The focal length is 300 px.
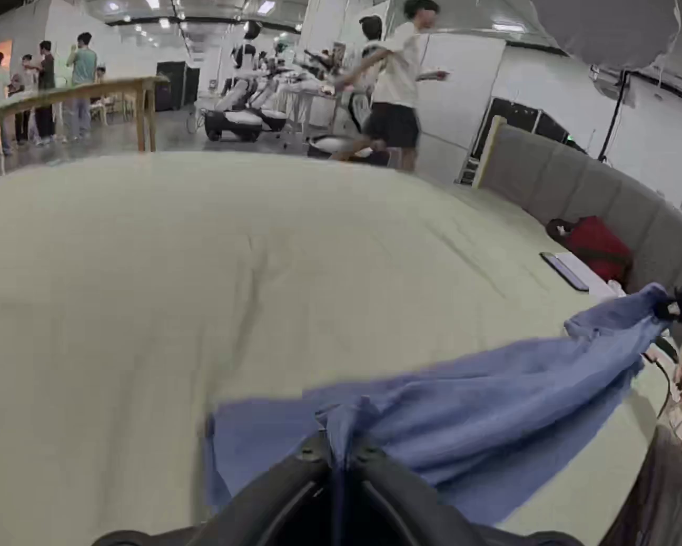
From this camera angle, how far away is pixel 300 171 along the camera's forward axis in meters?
0.805

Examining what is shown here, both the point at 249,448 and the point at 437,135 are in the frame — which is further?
the point at 437,135

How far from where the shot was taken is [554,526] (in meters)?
0.134

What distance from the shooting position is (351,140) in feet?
8.248

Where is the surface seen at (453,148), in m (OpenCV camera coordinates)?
(1.130, -1.279, 2.766)

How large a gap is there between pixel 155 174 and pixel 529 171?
4.313 ft

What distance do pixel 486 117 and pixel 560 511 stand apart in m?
5.016

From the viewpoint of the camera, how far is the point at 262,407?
0.624 ft

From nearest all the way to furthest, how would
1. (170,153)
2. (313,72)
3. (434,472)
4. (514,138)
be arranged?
1. (434,472)
2. (170,153)
3. (514,138)
4. (313,72)

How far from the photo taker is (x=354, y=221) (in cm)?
55.2

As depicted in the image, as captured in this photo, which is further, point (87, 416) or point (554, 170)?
point (554, 170)

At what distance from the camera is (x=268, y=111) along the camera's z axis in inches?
166.88

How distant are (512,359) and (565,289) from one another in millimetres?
432

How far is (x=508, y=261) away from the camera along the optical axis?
1.904 feet

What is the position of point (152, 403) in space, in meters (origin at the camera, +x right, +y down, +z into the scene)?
(-0.136, 0.091, 0.173)

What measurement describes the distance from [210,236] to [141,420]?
0.284m

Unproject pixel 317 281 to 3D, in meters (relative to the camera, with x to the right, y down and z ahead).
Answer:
(-0.027, 0.010, 0.353)

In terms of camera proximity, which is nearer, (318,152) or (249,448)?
(249,448)

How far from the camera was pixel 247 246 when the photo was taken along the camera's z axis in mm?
390

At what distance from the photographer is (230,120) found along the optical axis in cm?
307.2

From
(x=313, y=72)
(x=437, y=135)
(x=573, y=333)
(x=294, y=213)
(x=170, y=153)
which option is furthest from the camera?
(x=437, y=135)

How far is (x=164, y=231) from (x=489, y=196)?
1.219 meters

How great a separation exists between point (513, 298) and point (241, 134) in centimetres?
362.0
